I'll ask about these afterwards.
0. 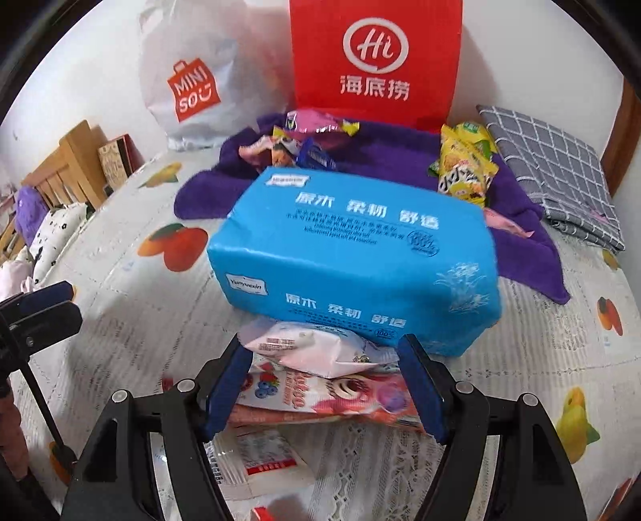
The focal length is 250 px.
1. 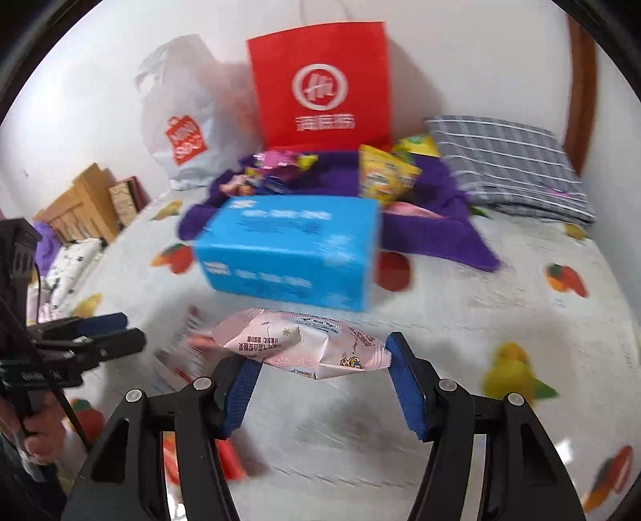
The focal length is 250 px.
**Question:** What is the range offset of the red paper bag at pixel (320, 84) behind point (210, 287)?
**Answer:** approximately 75 mm

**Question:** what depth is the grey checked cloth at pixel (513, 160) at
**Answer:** approximately 320 mm

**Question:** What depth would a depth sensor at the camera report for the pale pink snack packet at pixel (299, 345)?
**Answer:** approximately 95 mm

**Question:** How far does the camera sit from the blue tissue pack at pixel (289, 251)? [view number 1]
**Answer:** approximately 175 mm

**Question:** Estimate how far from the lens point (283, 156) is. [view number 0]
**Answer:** approximately 198 mm

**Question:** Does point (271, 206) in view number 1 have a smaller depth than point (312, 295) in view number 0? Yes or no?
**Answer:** no

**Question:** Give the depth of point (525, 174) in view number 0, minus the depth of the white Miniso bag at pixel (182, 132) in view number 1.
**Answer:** -136 mm

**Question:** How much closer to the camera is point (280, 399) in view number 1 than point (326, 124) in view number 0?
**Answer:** 80 mm

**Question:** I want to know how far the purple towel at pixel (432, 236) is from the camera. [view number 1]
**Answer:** approximately 226 mm

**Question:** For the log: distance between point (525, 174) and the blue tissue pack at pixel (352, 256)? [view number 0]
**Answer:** approximately 299 mm

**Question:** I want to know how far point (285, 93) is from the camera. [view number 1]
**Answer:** approximately 330 mm

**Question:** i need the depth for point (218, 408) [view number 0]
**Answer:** approximately 69 mm

